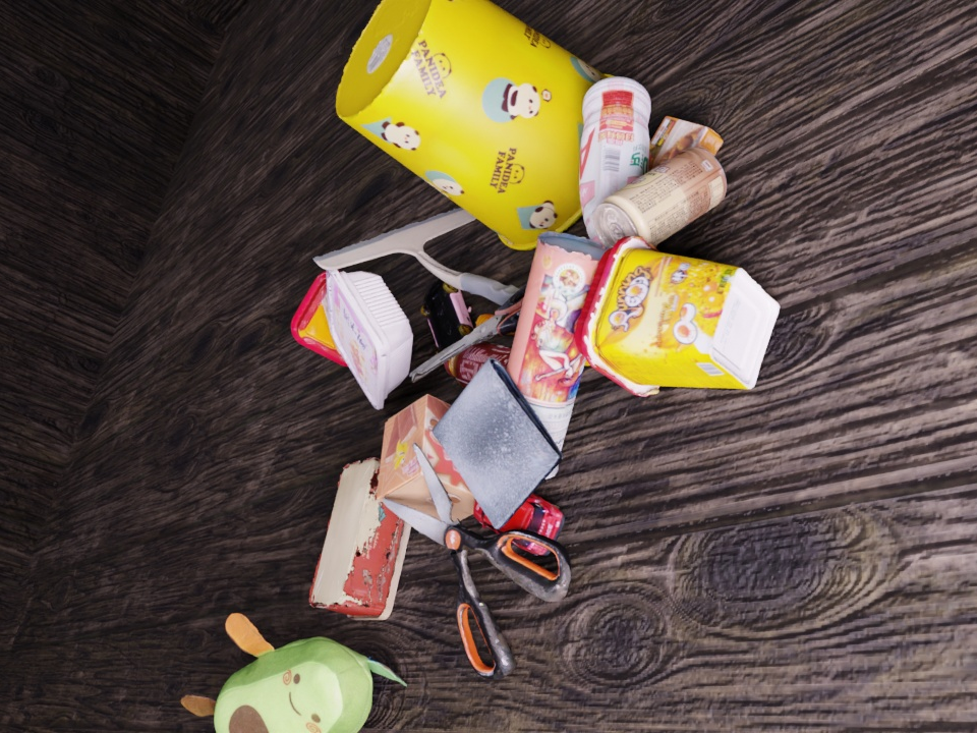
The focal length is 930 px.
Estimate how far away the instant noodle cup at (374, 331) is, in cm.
115.1
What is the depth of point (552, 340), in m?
0.80
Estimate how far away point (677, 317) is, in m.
0.69
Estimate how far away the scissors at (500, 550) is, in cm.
84.1
